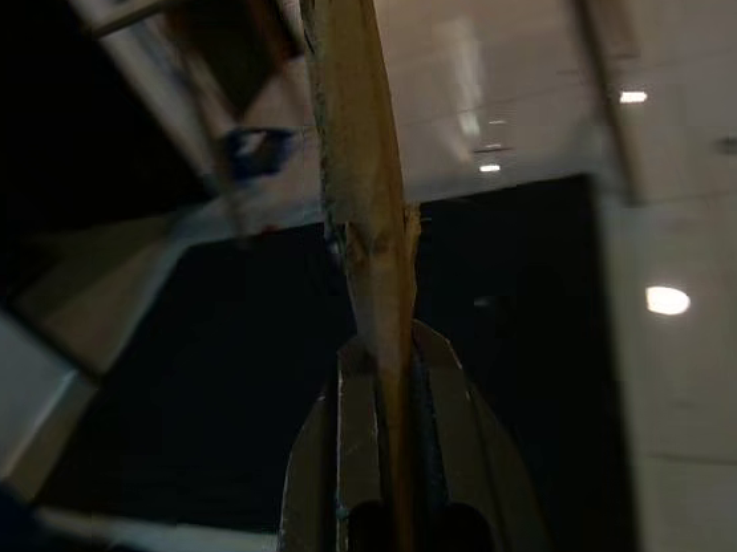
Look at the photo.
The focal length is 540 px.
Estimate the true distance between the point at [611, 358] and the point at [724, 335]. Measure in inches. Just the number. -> 6.7
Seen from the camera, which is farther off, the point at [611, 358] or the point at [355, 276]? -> point at [611, 358]
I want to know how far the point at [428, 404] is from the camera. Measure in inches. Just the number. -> 3.1
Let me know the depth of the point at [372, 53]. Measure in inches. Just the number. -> 3.9
